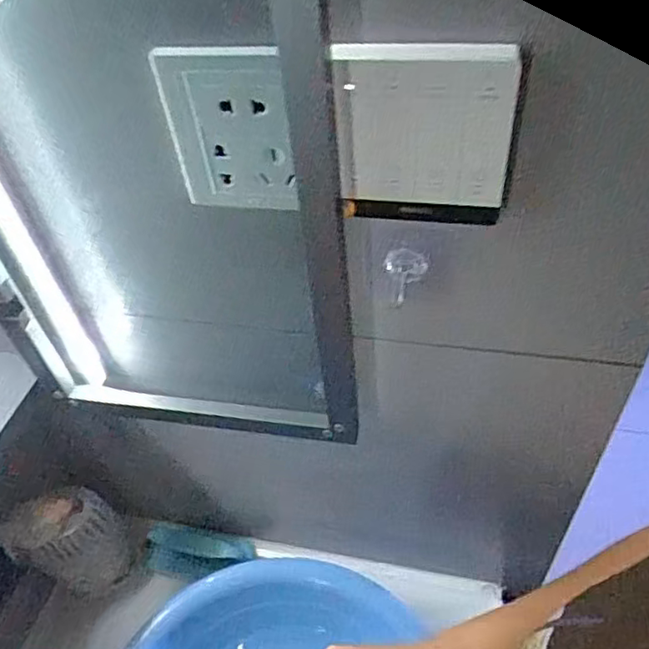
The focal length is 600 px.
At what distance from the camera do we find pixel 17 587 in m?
0.59

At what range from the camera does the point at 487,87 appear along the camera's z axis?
0.26 m

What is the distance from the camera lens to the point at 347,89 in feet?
0.90

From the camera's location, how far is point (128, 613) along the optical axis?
0.67m

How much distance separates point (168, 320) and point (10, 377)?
14.8 centimetres

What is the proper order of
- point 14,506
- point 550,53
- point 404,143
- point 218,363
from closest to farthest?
1. point 550,53
2. point 404,143
3. point 218,363
4. point 14,506

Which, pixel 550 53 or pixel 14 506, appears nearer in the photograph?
pixel 550 53

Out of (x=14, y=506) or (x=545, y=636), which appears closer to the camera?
(x=545, y=636)

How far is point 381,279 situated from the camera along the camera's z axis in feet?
1.22

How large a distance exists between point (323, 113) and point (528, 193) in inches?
4.23

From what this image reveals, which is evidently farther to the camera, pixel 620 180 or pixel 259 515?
pixel 259 515

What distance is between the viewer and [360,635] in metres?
0.63

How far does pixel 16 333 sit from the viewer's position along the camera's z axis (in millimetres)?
431

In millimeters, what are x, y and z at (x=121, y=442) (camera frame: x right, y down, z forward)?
(-197, 115, 588)

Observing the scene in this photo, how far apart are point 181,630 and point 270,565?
0.348ft

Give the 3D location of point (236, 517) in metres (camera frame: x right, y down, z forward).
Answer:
(-0.097, 0.214, 0.669)

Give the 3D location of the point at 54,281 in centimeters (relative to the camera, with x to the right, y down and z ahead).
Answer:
(-19.0, -3.0, 42.6)

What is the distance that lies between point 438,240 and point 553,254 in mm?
64

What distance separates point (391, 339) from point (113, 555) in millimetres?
436

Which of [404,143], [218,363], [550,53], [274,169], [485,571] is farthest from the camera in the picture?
[485,571]

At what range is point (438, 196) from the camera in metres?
0.30

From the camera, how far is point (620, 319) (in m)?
0.36

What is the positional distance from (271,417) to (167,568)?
350mm
